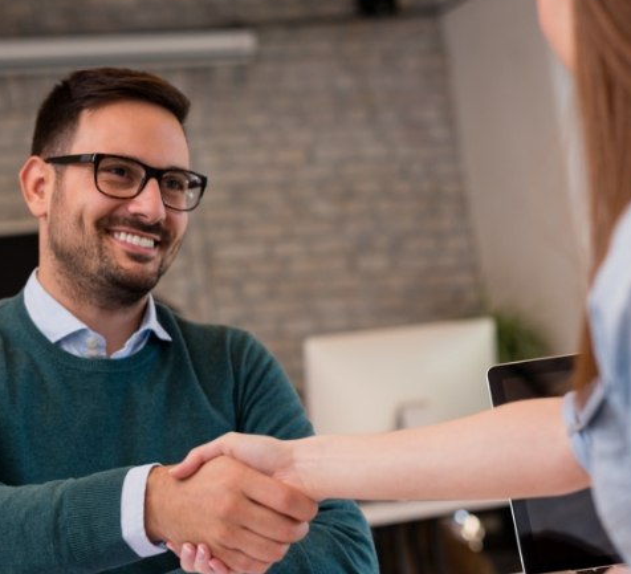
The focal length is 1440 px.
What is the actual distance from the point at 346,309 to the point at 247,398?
190 inches

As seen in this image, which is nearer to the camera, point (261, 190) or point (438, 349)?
point (438, 349)

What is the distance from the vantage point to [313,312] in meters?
7.18

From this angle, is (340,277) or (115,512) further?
(340,277)

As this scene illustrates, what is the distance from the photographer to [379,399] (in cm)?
439

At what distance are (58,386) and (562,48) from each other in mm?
1331

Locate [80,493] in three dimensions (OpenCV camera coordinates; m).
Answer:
(-0.29, 0.26, 1.79)

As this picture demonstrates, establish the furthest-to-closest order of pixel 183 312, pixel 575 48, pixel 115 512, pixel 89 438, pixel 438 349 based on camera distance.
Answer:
1. pixel 183 312
2. pixel 438 349
3. pixel 89 438
4. pixel 115 512
5. pixel 575 48

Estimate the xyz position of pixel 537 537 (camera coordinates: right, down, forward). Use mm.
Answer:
(297, 335, 1918)

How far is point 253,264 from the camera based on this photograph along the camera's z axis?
710 centimetres

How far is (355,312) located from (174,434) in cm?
497

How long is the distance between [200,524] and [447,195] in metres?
5.91

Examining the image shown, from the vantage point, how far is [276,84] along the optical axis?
23.9 feet

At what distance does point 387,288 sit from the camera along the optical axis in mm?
7365

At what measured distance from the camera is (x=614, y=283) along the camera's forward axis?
0.96 m

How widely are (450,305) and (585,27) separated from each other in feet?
21.2

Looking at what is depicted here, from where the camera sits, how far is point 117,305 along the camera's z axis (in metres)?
2.40

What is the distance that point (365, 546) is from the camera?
2.18 m

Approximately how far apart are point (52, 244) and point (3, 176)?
4.34 meters

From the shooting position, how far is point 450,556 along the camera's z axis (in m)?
5.46

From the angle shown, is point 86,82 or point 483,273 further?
point 483,273

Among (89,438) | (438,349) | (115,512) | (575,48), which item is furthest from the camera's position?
(438,349)

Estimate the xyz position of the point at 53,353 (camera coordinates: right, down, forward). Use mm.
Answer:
(-420, 106, 2312)
